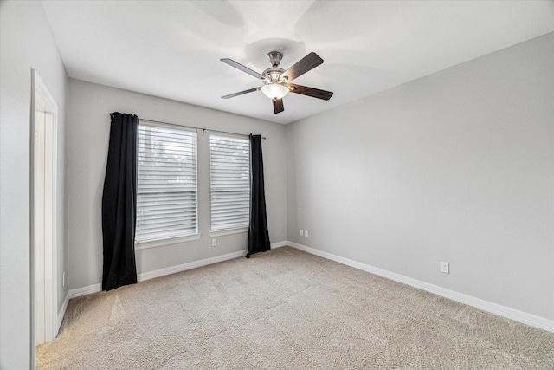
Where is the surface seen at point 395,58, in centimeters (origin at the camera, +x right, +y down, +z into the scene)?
(125, -134, 247)

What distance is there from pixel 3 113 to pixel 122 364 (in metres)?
1.83

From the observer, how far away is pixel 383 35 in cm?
210

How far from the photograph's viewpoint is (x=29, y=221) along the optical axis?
1.39m

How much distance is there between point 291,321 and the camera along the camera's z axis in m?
2.29

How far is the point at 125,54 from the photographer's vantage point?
235cm

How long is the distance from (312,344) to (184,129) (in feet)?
10.8

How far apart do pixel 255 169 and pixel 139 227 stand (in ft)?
6.88

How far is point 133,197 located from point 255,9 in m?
2.70

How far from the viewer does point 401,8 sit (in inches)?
70.0

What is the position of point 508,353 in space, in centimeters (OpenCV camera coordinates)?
(181, 132, 182)

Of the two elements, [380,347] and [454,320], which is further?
[454,320]

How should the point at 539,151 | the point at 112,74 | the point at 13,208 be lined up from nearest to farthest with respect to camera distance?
the point at 13,208, the point at 539,151, the point at 112,74

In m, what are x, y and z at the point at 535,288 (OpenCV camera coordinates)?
(2.42, 0.96, 2.18)

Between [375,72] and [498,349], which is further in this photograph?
[375,72]

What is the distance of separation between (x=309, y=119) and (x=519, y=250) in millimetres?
3417

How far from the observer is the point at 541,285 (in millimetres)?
2148

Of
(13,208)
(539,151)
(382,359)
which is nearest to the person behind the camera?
(13,208)

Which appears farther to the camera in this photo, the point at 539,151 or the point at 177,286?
the point at 177,286

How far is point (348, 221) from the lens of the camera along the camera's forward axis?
3834mm

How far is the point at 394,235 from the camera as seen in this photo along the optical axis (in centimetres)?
324

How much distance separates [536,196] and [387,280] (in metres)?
1.84

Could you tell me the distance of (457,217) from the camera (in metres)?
2.66
